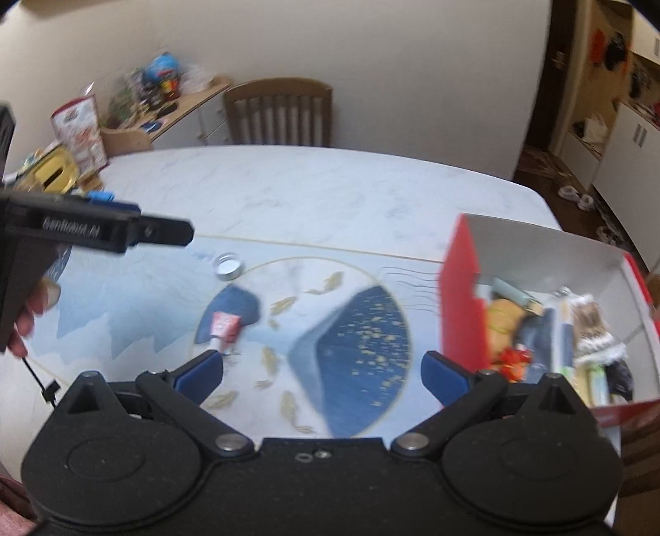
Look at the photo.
| pixel column 359, row 209 range from camera (m) | 0.48 |
| distance from pixel column 378, row 330 to pixel column 359, row 209 (m) | 0.22 |
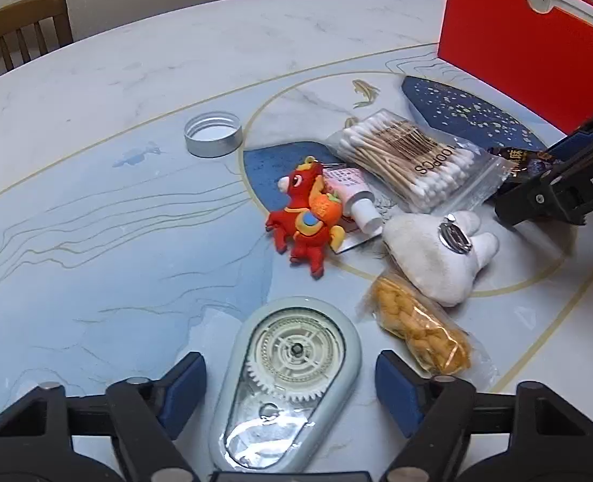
| pixel column 393, row 342 range from camera (m) | 0.17 |
| distance from pixel column 425, row 49 to pixel column 172, row 2 (m) | 1.00 |
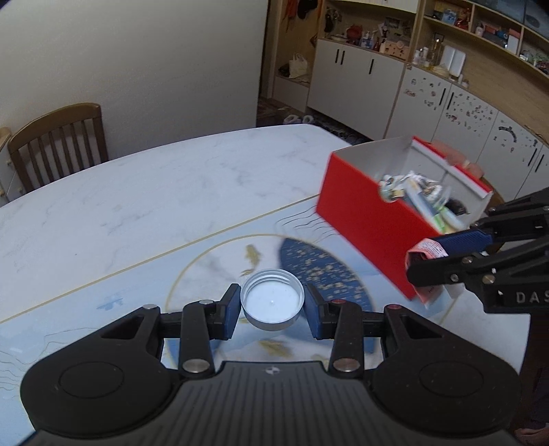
| pixel column 102, row 114 range from camera (m) | 0.87 |
| distance from pixel column 401, row 93 to pixel column 272, row 71 (m) | 1.73 |
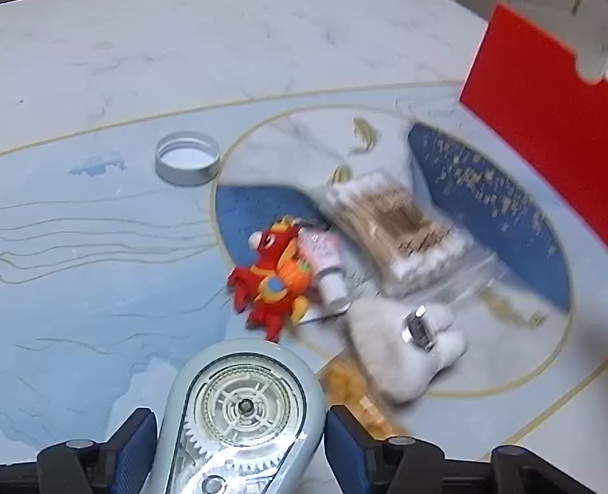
| pixel column 574, row 215 range from camera (m) | 0.38 |
| distance from pixel column 561, row 64 to pixel column 455, row 303 (m) | 0.23 |
